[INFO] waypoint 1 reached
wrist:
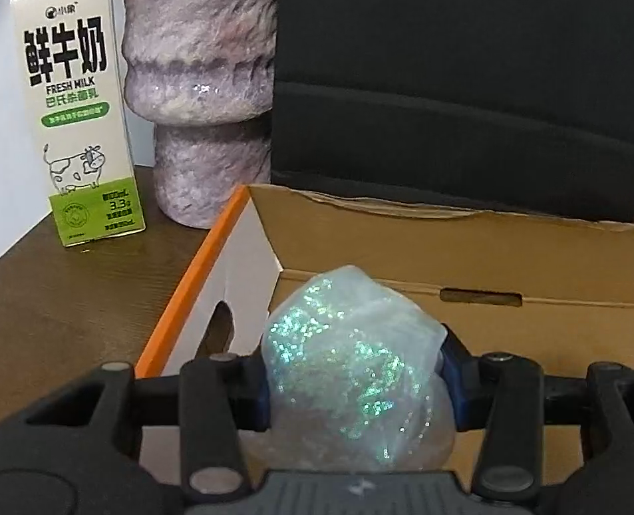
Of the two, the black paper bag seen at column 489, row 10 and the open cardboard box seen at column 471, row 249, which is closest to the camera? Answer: black paper bag
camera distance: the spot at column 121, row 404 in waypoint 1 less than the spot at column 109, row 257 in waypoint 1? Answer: Yes.
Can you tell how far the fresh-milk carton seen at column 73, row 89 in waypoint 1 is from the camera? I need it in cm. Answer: 30.8
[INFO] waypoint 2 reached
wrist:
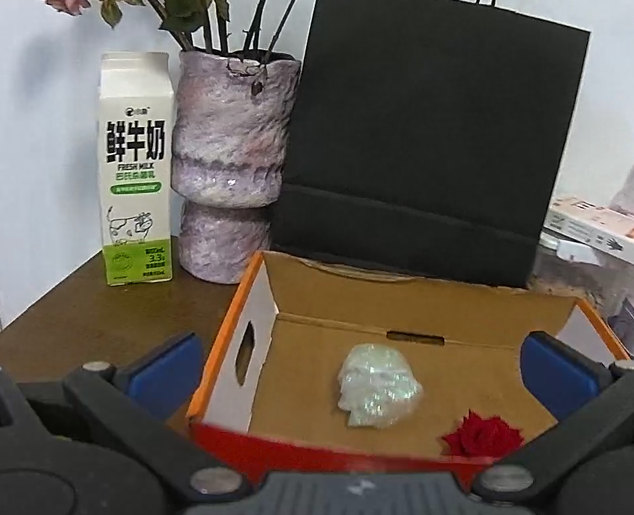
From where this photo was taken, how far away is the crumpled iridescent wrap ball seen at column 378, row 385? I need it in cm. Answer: 34.6
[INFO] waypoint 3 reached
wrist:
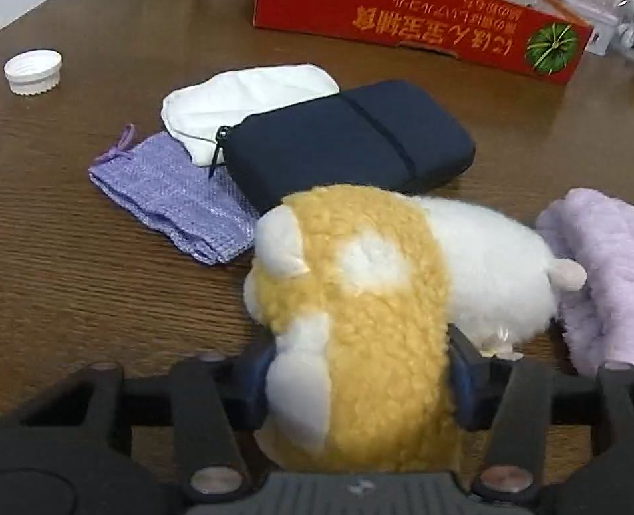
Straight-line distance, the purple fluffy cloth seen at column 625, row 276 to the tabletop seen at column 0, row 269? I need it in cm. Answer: 26.2
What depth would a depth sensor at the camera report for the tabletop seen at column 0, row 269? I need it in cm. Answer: 18.3
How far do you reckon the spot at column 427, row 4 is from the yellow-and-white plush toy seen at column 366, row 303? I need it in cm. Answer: 36.5
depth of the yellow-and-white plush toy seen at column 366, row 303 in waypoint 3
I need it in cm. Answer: 12.7
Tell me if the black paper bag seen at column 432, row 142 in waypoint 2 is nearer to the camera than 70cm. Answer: Yes.
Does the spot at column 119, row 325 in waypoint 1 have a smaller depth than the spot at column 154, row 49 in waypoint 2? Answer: Yes.
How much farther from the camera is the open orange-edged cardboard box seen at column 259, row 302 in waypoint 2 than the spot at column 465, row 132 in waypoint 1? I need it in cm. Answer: 14.3
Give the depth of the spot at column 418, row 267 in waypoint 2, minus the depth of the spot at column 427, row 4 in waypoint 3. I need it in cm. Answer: 9.3
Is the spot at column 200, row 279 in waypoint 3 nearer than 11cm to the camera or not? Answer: No.
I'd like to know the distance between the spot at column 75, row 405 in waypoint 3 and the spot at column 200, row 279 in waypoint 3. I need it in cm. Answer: 11.3
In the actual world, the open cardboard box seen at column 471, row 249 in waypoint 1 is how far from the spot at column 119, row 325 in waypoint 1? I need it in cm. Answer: 23.6
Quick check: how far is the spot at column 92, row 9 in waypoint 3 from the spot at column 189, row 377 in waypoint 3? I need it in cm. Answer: 44.8
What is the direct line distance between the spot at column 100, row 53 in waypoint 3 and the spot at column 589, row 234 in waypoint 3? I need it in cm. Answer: 35.1
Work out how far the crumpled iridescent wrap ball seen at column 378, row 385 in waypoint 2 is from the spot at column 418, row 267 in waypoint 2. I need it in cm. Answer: 17.2
